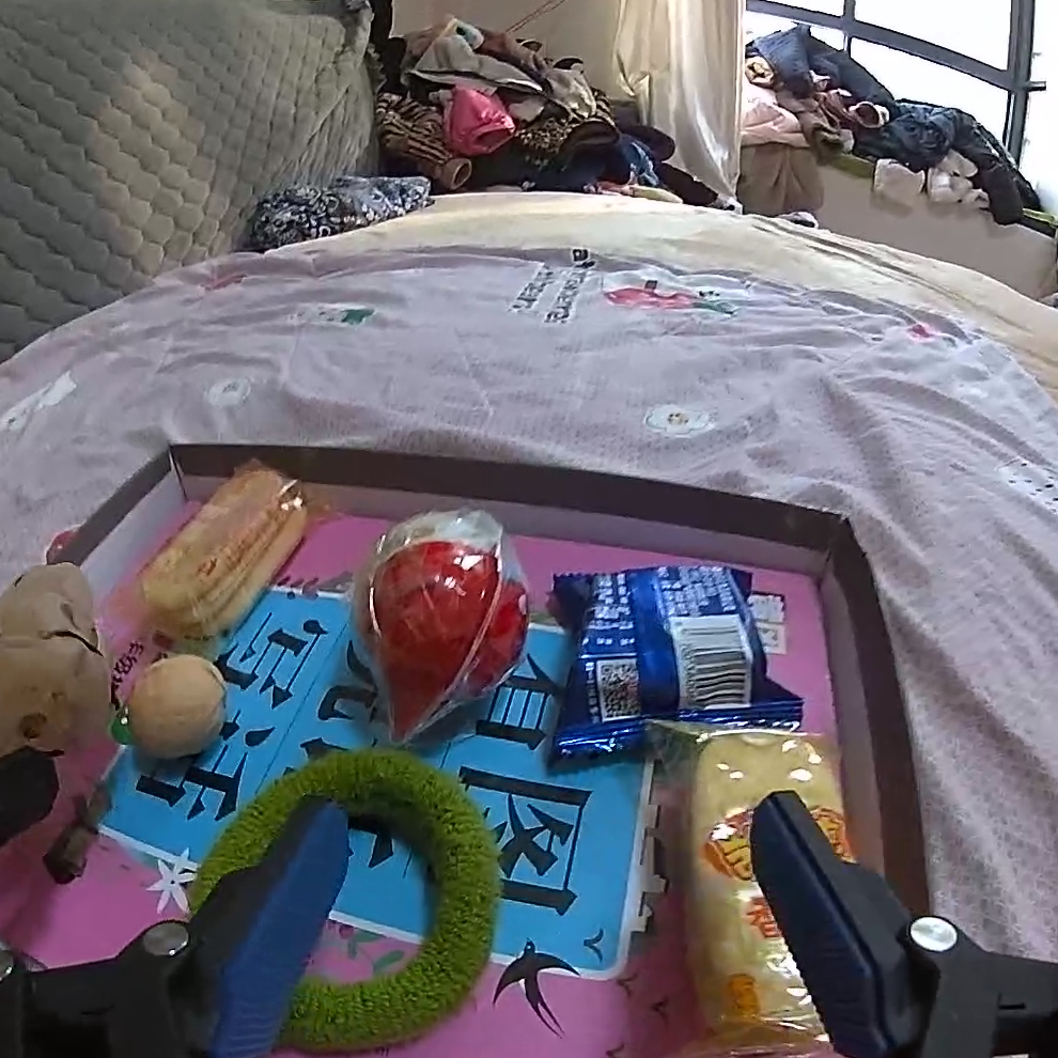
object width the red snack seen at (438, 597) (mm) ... 47
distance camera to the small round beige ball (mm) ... 169
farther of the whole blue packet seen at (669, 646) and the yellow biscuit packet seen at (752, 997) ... whole blue packet
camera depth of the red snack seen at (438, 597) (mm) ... 168
